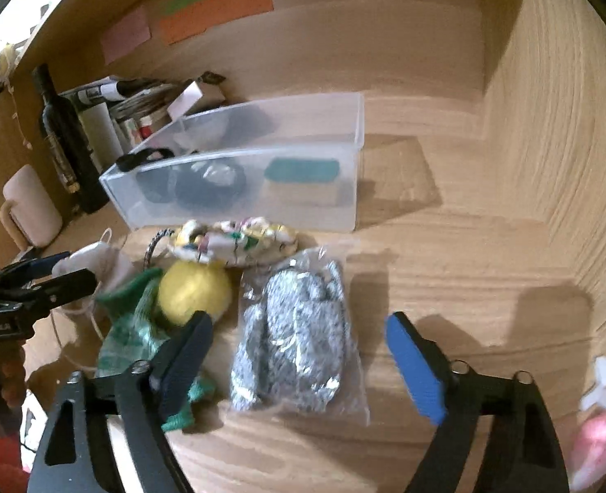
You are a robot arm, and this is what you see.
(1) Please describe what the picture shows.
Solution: A gripper reaches toward a clear bag with something silvery inside, next to a yellow ball, a green cloth and a patterned fabric item, with a translucent plastic box behind them on a wooden surface.
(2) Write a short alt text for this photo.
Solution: An assortment of small items and a clear plastic box on a wooden surface, seen past a gripper's jaws.
(3) is the spot at column 325, row 457 closer than 20 cm to the camera
Yes or no?
Solution: yes
(4) What depth does the camera see the spot at column 236, row 243 at? Answer in a sentence.
Solution: The spot at column 236, row 243 sits 13.5 cm from the camera.
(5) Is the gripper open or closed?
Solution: It is open.
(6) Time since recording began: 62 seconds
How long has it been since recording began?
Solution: 62 seconds
(7) farther from camera: the spot at column 389, row 111 or the yellow ball at column 195, row 292? Answer in a sentence.
Solution: Comparing how far the spot at column 389, row 111 and the yellow ball at column 195, row 292 are from the camera, the farther is the spot at column 389, row 111.
(8) How far does the camera sit from the spot at column 415, row 79? Answer in a sentence.
Solution: The spot at column 415, row 79 sits 29.1 cm from the camera.
